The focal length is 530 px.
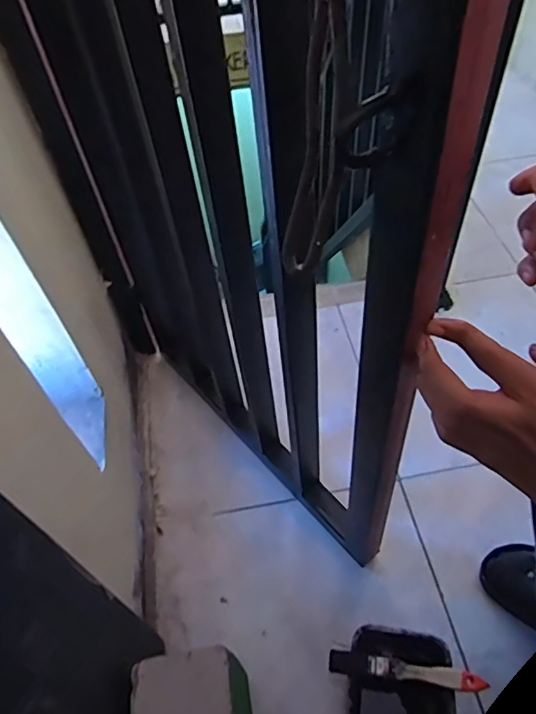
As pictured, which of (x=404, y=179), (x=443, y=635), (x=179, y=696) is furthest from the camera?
(x=443, y=635)

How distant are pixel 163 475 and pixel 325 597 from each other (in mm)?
328

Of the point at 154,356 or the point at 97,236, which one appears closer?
the point at 97,236

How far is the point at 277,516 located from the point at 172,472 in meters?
0.19

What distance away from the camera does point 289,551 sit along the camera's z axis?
0.84 metres

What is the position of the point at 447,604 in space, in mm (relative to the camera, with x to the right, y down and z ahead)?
(256, 353, 759)

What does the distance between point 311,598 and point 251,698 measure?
0.16 meters

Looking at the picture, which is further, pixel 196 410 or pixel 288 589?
pixel 196 410

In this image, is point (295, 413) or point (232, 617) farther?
point (232, 617)

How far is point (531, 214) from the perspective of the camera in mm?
371

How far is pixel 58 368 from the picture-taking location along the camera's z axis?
70.2 centimetres

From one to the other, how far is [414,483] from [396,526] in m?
0.08

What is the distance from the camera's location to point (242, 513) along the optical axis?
868 millimetres

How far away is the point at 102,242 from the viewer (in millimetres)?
856

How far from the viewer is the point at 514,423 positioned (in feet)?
1.15

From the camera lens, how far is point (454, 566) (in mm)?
790

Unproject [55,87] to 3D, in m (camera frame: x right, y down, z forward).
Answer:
(-0.263, -0.334, 0.659)

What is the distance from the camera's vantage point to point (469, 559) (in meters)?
0.79

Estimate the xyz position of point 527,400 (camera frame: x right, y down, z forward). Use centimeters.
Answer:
(17.0, 2.9, 34.9)

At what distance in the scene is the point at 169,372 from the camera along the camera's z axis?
1034 millimetres

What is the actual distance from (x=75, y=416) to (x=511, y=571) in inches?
25.40

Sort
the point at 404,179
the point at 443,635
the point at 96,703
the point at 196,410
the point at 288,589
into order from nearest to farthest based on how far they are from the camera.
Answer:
the point at 404,179 → the point at 96,703 → the point at 443,635 → the point at 288,589 → the point at 196,410

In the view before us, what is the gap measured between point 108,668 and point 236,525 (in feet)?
1.26
